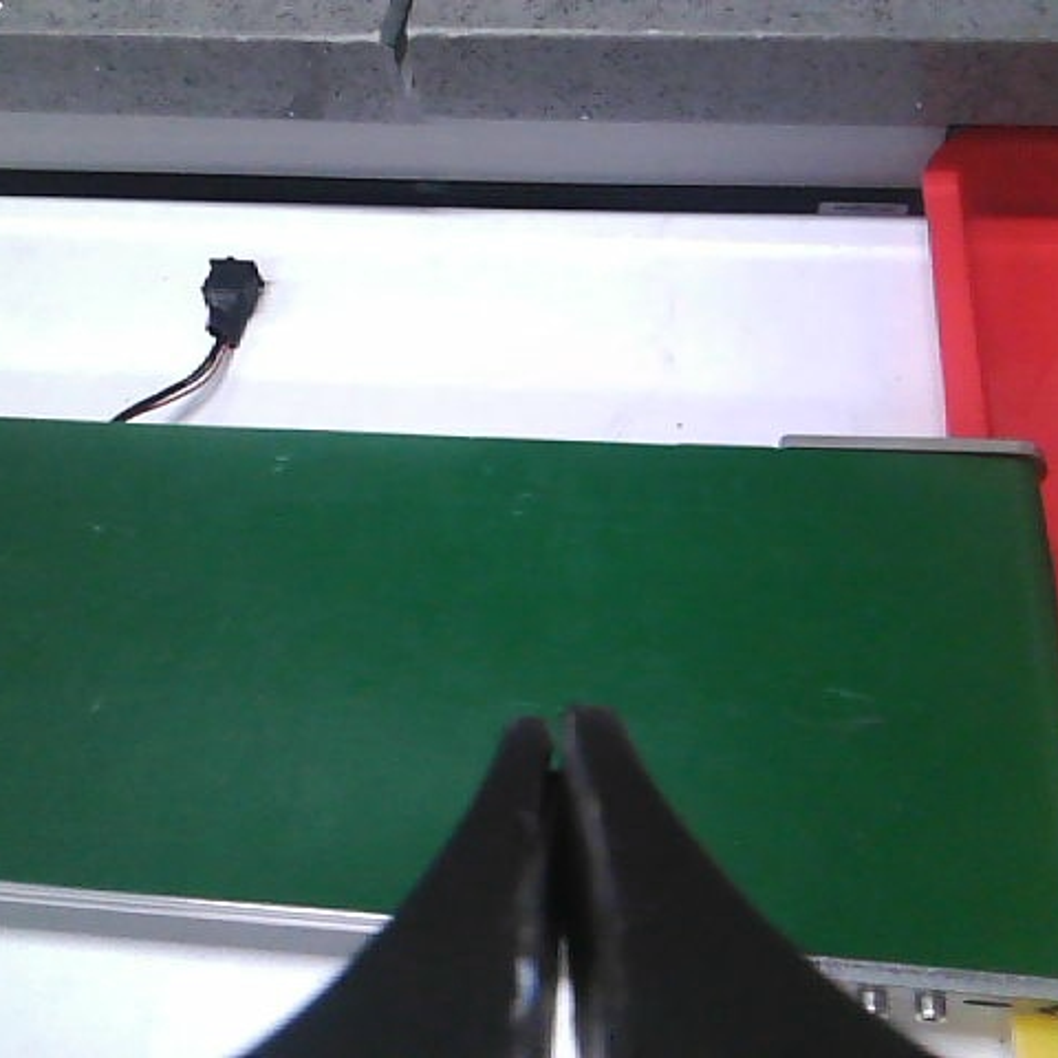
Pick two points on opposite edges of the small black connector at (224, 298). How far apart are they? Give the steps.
Real size ≈ 2.1 cm
Edge pixels: (203, 291), (253, 308)
Size in the image = √((253 − 203)² + (308 − 291)²) = 53 px
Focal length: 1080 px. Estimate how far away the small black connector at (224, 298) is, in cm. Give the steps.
Distance from the camera = focal length × real size / size in the image = 1080 × 2.1 / 53 = 42.8 cm
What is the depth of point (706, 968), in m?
0.069
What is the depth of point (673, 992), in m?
0.067
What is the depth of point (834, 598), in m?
0.309
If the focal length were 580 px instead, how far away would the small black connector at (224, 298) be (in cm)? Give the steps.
Distance from the camera = focal length × real size / size in the image = 580 × 2.1 / 53 = 23.0 cm
